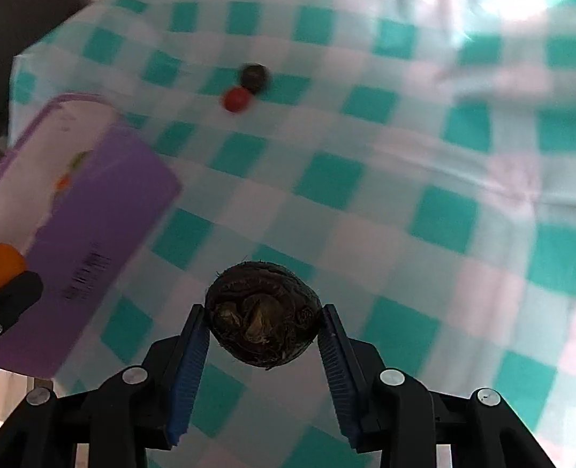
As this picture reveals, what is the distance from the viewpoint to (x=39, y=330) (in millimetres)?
258

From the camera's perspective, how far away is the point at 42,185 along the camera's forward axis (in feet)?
1.380

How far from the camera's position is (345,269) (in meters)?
0.266

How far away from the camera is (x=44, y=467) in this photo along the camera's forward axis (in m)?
0.038

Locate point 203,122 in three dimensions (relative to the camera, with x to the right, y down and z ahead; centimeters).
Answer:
(-10.9, -14.5, 40.3)

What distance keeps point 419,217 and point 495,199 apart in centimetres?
7.7

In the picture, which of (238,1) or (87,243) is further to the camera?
(238,1)

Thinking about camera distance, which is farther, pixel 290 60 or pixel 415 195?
pixel 290 60

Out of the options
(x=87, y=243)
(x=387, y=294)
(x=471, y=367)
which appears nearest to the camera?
(x=471, y=367)

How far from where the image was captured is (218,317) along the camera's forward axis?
0.334 ft

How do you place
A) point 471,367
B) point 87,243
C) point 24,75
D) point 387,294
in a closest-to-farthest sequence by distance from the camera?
point 471,367
point 387,294
point 87,243
point 24,75

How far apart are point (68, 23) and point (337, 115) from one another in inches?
17.66

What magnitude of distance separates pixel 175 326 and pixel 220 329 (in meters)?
0.204

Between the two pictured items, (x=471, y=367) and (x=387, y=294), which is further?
(x=387, y=294)

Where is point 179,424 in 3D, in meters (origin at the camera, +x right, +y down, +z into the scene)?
(-0.025, 0.046, 0.066)

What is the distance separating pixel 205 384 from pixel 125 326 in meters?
0.110

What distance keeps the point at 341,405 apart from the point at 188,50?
536 mm

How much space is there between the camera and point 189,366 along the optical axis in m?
0.084

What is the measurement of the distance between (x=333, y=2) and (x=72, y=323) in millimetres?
503

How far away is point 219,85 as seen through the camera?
17.01 inches

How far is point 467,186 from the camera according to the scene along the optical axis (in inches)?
10.49

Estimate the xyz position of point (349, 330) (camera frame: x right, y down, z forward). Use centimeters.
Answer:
(4.8, 7.3, 24.3)

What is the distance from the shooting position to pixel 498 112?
259 mm
